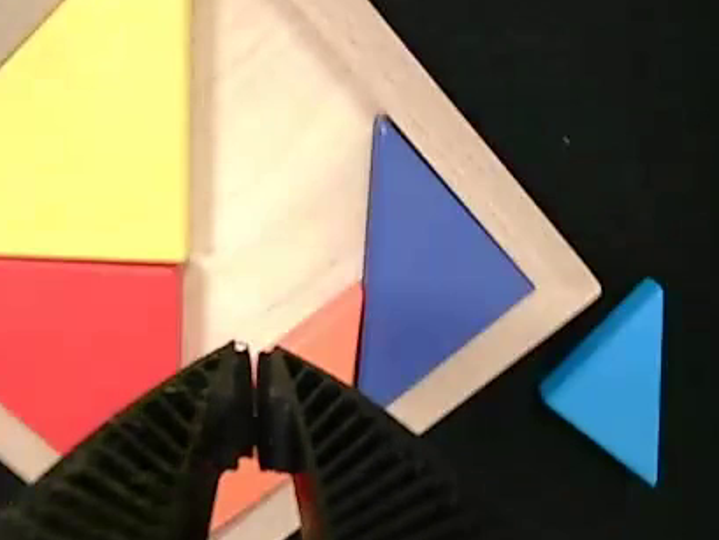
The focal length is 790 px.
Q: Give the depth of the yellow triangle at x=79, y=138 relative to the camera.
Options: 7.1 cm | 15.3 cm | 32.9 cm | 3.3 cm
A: 15.3 cm
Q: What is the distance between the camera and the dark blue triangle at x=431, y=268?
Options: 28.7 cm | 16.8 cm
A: 16.8 cm
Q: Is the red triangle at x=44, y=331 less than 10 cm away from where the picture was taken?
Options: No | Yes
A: No
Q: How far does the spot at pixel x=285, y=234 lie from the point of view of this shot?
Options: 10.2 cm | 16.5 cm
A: 16.5 cm
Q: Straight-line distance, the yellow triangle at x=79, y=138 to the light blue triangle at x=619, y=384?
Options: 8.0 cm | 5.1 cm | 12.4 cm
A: 12.4 cm
